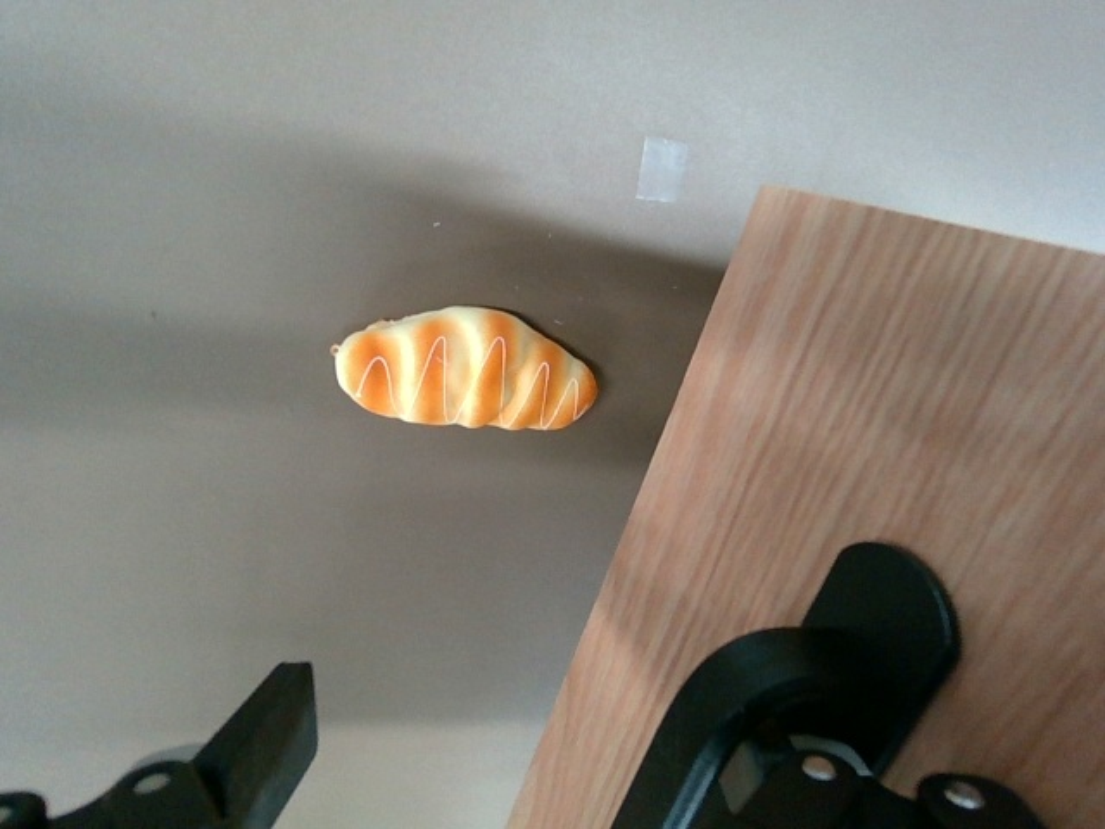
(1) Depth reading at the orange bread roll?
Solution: Approx. 321 millimeters.
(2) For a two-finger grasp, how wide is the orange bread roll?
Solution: Approx. 59 millimeters.
